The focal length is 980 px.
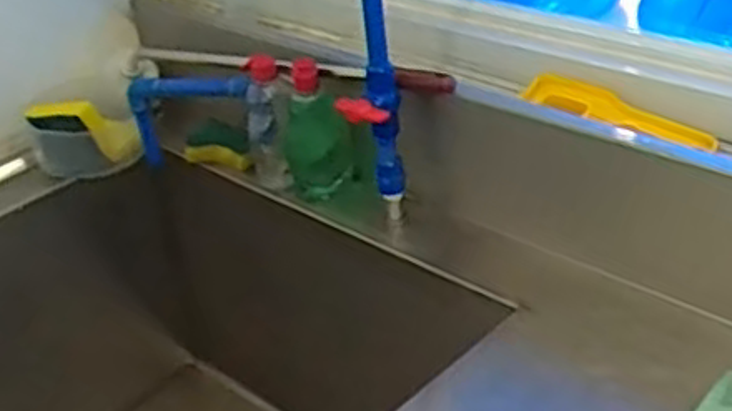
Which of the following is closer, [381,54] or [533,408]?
[533,408]

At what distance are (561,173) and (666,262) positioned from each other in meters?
0.132

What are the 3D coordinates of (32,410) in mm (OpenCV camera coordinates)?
(-418, 257, 1228)

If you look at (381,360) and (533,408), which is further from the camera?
(381,360)

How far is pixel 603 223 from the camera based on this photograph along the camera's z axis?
891mm

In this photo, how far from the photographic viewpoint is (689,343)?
831mm

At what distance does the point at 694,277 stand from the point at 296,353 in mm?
489

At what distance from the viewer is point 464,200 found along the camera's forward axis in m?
1.024

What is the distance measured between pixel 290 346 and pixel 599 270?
0.414m

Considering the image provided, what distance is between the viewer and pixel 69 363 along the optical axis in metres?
1.232

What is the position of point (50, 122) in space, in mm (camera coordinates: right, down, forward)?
(-369, -97, 1145)

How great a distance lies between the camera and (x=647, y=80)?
0.933 metres

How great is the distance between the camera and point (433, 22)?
1.068m

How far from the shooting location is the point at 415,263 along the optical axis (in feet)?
3.523

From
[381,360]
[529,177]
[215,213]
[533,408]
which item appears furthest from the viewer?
[215,213]

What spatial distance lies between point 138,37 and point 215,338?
0.412m

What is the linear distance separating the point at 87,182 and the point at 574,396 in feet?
2.117

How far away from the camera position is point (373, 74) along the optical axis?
3.151ft

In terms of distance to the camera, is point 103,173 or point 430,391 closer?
point 430,391

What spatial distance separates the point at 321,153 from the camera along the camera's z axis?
3.634ft

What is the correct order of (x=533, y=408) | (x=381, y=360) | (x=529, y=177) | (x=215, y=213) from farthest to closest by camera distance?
(x=215, y=213), (x=381, y=360), (x=529, y=177), (x=533, y=408)

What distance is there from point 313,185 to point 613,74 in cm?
35.6

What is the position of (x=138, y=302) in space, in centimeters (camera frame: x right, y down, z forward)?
(-29.3, 12.4, 126.3)
